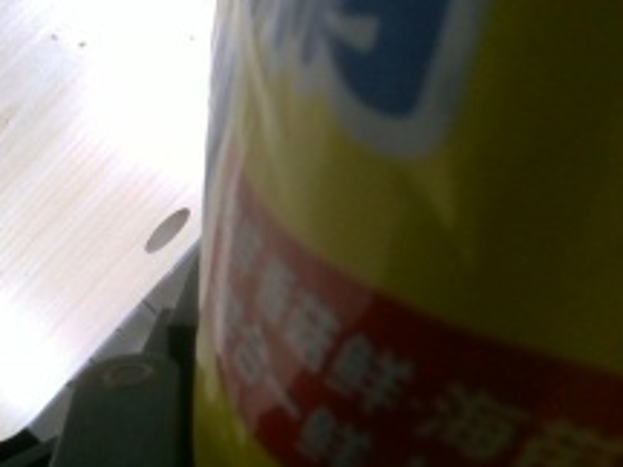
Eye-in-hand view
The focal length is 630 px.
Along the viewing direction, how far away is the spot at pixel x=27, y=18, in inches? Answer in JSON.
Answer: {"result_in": 9.4}
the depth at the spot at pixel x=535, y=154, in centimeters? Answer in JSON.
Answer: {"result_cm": 4.9}
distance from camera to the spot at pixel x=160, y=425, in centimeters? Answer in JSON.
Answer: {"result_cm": 7.6}
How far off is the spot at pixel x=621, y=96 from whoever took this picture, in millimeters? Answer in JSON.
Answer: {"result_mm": 47}
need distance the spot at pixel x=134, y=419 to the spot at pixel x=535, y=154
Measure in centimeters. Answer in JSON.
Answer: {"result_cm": 5.7}
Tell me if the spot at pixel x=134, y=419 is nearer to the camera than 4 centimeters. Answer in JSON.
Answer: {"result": false}
